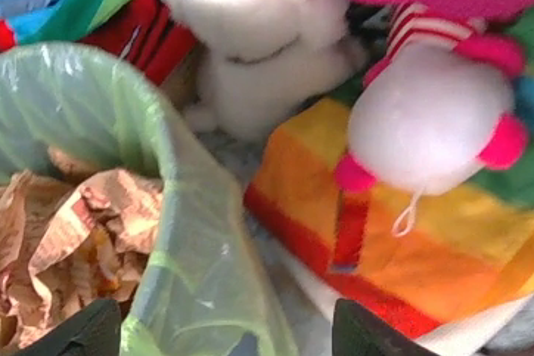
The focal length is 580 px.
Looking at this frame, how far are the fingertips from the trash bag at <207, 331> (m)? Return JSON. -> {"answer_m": 0.144}
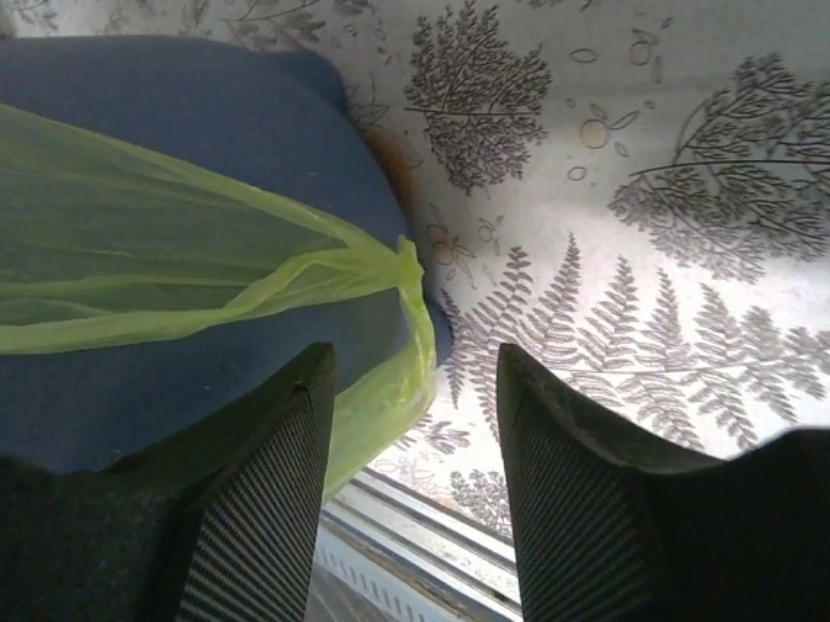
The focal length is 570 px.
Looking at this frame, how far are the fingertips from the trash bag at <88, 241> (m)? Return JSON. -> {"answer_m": 0.082}
